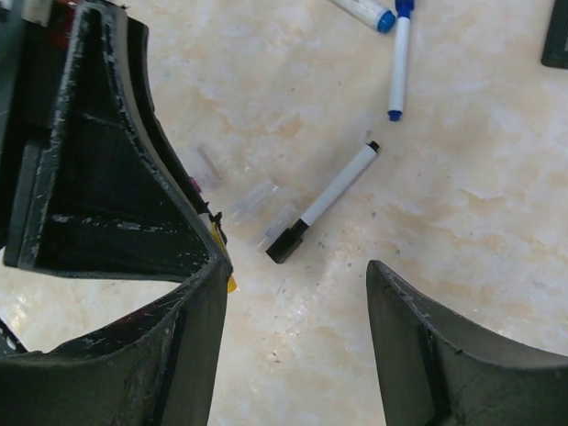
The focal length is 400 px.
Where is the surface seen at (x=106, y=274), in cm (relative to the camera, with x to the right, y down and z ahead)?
(-7.1, 2.5, 16.5)

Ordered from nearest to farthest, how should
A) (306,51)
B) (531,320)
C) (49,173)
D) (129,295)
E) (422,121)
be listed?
(49,173) < (531,320) < (422,121) < (306,51) < (129,295)

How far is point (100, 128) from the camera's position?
14.7 cm

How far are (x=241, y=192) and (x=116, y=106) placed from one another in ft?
0.52

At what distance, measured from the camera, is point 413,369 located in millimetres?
86

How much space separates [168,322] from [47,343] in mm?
313

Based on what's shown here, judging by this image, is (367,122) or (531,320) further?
(367,122)

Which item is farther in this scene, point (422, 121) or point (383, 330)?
point (422, 121)

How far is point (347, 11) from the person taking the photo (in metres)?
0.29

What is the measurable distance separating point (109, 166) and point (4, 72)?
4.3 centimetres

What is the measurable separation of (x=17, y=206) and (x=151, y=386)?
10.0 centimetres

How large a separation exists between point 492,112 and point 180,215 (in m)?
0.20

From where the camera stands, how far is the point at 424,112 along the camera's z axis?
0.854 ft

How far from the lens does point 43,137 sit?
140 millimetres

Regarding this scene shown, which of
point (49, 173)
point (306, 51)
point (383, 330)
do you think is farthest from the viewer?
point (306, 51)

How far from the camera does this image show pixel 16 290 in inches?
14.10

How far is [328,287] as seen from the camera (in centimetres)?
26.5

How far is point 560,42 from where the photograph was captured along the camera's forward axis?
0.750 ft

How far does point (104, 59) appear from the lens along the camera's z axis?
0.14 meters

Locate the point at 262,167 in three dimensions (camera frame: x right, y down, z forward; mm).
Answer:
(-15, -33, 295)

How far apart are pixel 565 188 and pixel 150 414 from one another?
251 mm

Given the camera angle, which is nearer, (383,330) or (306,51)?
(383,330)

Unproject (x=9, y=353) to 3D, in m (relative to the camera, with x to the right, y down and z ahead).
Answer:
(-0.233, 0.119, 0.348)
